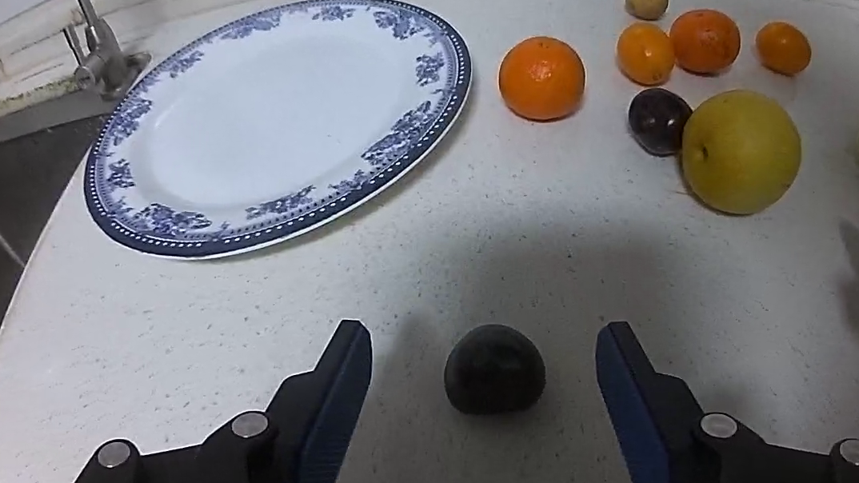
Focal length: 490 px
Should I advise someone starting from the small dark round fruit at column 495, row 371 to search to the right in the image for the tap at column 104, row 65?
no

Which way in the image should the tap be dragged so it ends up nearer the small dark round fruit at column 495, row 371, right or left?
right

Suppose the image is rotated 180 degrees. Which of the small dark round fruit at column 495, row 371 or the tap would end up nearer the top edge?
the small dark round fruit

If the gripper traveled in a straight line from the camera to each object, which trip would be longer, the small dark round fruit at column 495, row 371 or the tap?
the tap

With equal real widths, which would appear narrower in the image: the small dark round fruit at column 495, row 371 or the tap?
the tap

